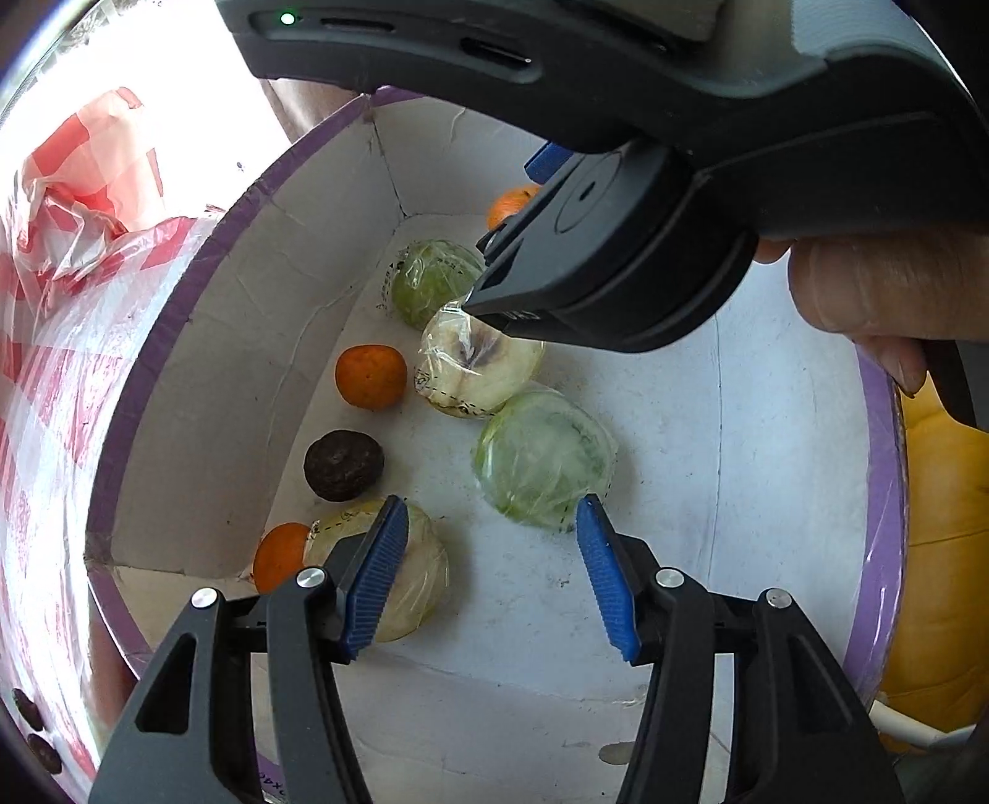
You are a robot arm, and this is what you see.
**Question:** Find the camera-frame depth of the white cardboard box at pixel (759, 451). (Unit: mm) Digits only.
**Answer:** 139

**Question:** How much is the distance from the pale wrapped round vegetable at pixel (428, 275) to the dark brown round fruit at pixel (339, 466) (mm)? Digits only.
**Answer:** 112

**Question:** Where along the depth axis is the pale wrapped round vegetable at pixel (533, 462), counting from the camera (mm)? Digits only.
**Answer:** 151

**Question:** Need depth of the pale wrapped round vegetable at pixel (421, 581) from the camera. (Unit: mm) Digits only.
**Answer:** 148

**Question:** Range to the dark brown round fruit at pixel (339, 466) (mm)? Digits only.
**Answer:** 168

